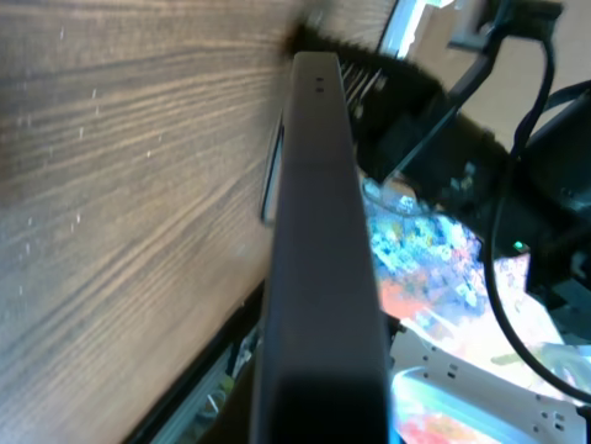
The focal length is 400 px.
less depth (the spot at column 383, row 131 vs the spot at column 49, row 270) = spot at column 49, row 270
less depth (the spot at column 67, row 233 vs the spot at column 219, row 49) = spot at column 67, row 233
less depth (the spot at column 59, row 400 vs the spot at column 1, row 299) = spot at column 1, row 299
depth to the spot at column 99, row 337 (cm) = 21
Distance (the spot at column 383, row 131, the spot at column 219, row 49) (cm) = 11
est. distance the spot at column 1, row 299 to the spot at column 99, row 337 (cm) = 8
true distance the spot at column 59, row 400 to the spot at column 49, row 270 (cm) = 9
